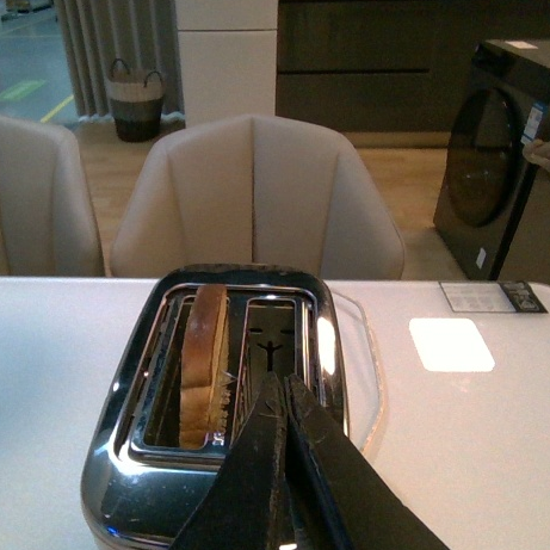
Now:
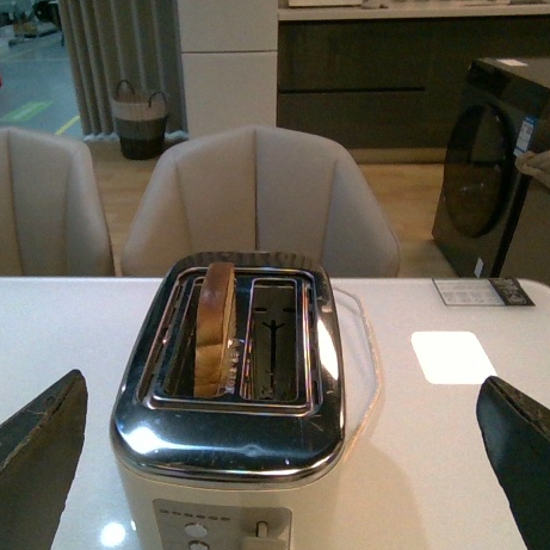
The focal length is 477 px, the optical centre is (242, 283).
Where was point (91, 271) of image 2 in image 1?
[79, 268]
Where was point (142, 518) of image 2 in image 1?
out of view
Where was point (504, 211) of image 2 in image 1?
[509, 201]
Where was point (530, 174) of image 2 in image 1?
[537, 164]
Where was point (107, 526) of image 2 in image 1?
out of view
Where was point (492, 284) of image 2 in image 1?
[502, 288]
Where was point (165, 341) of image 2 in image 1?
[147, 375]
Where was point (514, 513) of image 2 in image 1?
on the gripper
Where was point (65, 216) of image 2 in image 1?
[51, 210]
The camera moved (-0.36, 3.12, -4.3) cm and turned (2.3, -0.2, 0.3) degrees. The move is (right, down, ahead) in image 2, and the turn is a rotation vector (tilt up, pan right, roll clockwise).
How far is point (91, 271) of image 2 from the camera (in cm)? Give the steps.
In image 1: (79, 268)
Lens distortion: small
Without the rotation = (79, 268) rotated by (-2.3, 0.2, -0.3) degrees = (81, 288)
Parallax in y = 288 - 271 = 17 px
Pixels from centre = 288 - 283 = 5 px
Depth = (focal length · move down - pixels from centre · move ahead) / parallax = (477 · 3.12 - 5 · (-4.3)) / 17 = (1488.24 - (-21.5)) / 17 = 1509.74 / 17 = 88.8 cm
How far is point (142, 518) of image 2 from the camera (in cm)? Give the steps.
In image 1: out of view, so can't triangulate
Estimated depth ≈ 30.6 cm
